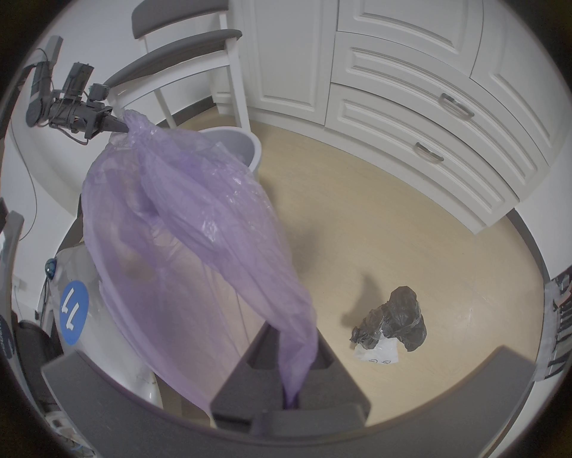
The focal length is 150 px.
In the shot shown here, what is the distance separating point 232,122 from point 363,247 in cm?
92.6

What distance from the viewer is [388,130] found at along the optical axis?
412 mm

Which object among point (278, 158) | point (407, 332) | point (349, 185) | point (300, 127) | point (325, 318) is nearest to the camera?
point (407, 332)

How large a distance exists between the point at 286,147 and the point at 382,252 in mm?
541

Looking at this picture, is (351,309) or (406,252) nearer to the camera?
(351,309)

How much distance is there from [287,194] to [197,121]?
93.6cm

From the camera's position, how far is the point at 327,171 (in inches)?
21.05

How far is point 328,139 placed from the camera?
1.975ft

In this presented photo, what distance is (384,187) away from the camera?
0.50 metres

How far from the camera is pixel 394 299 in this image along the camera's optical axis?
7.96 inches

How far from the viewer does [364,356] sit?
0.23 metres

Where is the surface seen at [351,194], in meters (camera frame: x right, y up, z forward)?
(0.217, 0.116, 0.479)

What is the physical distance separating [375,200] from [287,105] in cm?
54.2

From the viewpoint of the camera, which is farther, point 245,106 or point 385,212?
point 385,212

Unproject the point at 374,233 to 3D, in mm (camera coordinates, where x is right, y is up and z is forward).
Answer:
(254, -10, 409)

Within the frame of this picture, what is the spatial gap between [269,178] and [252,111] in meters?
0.52

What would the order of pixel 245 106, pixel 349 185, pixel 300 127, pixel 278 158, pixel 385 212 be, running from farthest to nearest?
1. pixel 300 127
2. pixel 278 158
3. pixel 349 185
4. pixel 385 212
5. pixel 245 106

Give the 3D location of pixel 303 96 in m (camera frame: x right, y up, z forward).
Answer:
(0.071, 0.529, 0.495)

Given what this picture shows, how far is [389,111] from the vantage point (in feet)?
1.18

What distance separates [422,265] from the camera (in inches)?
13.90

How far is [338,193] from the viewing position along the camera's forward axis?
18.96 inches

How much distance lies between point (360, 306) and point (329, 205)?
0.954 ft

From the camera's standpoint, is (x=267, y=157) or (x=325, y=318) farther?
(x=267, y=157)
